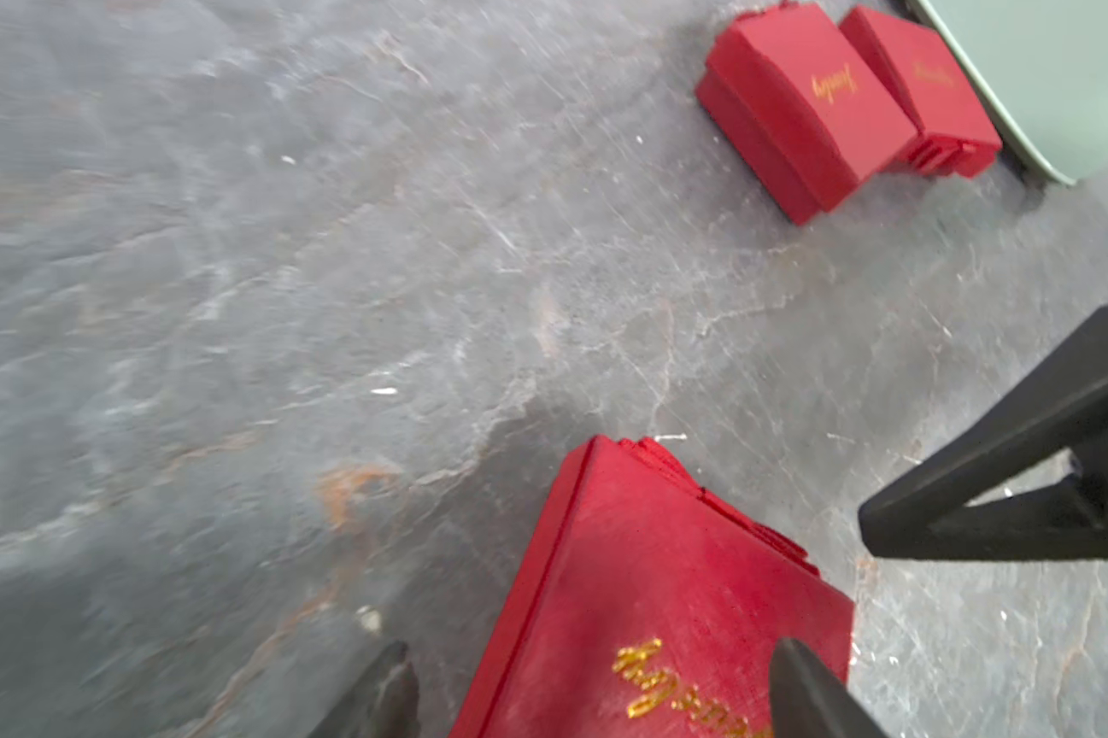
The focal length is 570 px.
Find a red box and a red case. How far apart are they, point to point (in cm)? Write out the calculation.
Red box: at (794, 96), depth ≈ 24.5 cm
Red case: at (611, 736), depth ≈ 11.3 cm
Offset in the image plane ≈ 18.8 cm
Depth offset = 24.5 - 11.3 = 13.2 cm
Straight-line distance = sqrt(offset in the image plane^2 + depth offset^2) = sqrt(18.8^2 + 13.2^2) = 23.0 cm
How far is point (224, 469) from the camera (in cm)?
13.3
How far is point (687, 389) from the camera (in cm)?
20.5
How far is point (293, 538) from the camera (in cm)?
13.3
